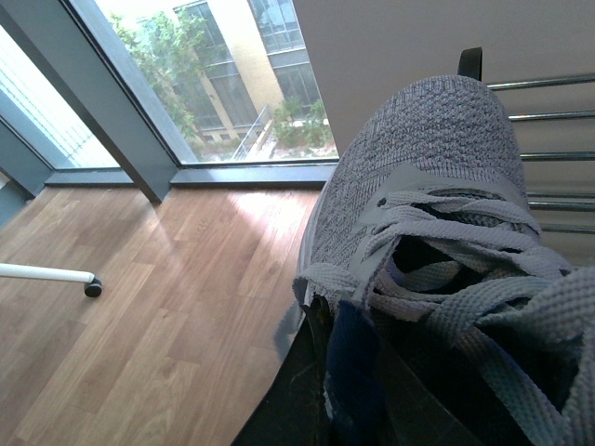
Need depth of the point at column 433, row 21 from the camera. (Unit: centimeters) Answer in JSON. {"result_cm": 39.0}
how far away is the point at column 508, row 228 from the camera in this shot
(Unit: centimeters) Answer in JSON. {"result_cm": 10.1}
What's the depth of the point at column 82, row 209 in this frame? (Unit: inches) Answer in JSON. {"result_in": 61.1}
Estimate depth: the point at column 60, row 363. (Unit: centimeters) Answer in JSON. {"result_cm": 99.7}
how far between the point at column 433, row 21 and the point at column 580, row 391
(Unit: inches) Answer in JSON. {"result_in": 16.5}
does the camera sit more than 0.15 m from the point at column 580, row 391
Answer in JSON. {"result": false}
